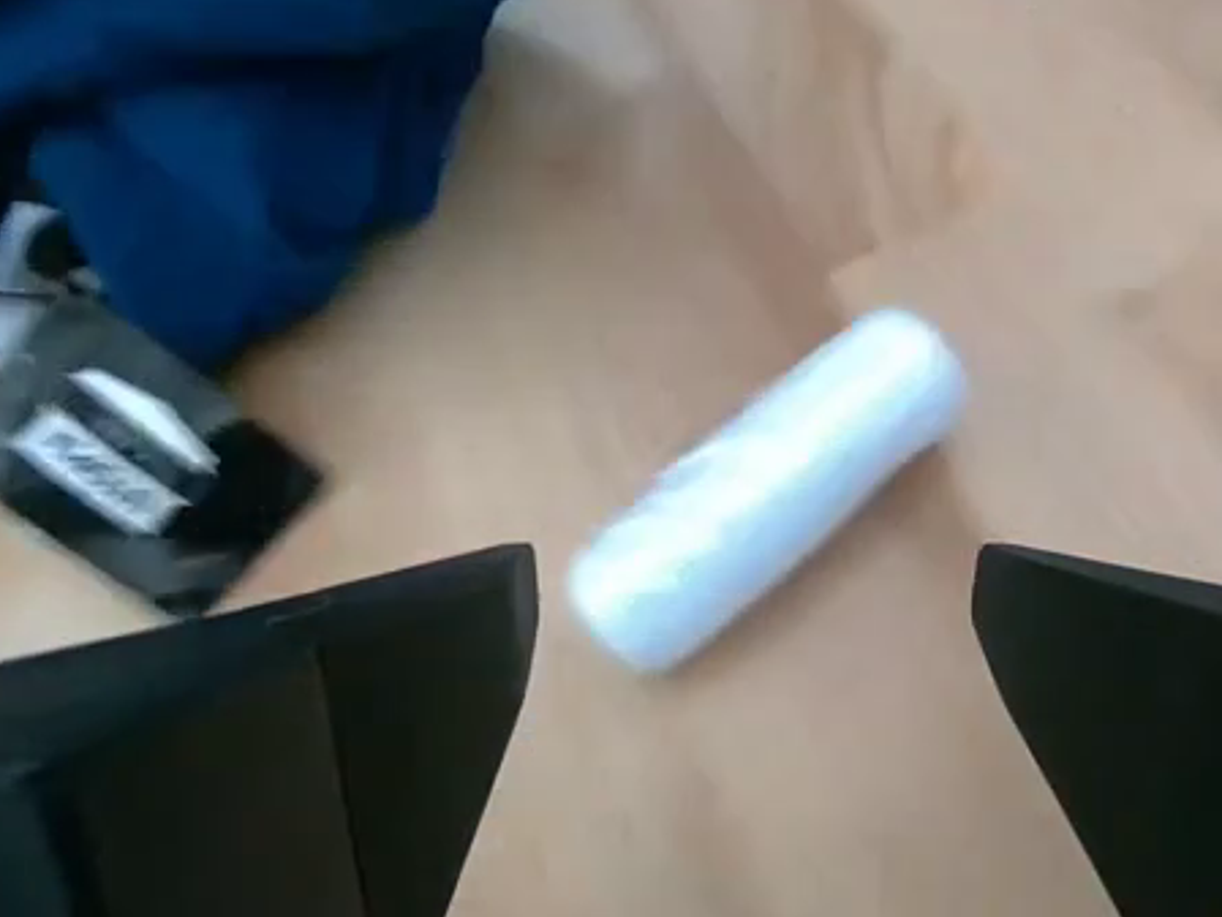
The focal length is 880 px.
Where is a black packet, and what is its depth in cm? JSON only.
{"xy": [107, 442], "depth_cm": 17.7}
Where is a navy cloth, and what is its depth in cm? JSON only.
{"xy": [216, 85], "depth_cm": 17.4}
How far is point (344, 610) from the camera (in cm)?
7.2
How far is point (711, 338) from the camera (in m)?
0.186
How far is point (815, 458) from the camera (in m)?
0.148
